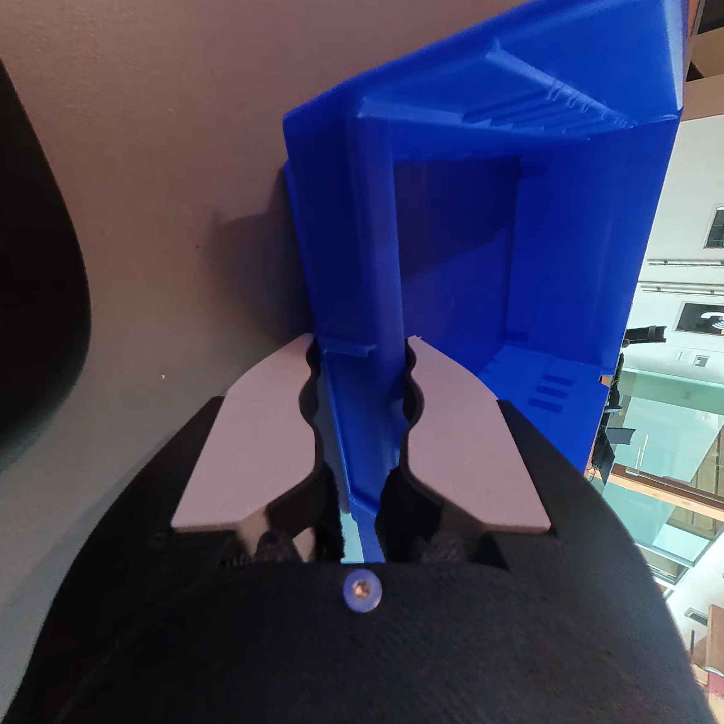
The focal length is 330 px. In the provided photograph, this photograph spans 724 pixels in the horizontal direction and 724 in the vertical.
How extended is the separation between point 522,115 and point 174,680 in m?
0.169

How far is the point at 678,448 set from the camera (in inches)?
176.38

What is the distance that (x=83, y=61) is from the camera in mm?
75

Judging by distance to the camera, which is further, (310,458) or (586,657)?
(310,458)

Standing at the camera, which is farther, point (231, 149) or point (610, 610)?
point (231, 149)

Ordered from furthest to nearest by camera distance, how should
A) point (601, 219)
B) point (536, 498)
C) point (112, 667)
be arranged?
1. point (601, 219)
2. point (536, 498)
3. point (112, 667)

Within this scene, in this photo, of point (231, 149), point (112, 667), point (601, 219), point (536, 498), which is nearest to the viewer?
point (112, 667)

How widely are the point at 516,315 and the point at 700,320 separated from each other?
535.1cm

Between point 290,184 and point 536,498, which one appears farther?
point 290,184

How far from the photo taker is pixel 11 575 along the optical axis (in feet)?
0.275

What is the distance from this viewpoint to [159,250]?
9.4 cm

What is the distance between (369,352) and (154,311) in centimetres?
6.4

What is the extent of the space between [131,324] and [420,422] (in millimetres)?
84

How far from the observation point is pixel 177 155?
0.093 meters

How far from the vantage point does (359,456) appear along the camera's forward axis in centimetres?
14.0

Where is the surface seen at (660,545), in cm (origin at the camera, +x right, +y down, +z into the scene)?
(444.1, 274.0, 499.1)

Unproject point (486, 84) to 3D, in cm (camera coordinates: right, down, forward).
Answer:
(2.9, -6.4, 7.7)

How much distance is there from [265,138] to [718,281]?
5.364 meters

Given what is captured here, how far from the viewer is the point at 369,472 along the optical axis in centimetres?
14.0

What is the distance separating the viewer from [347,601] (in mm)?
52

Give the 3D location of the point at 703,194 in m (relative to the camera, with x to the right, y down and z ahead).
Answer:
(3.400, -1.664, 3.329)

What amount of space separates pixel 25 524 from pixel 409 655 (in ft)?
0.326

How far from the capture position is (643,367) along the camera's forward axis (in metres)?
4.754
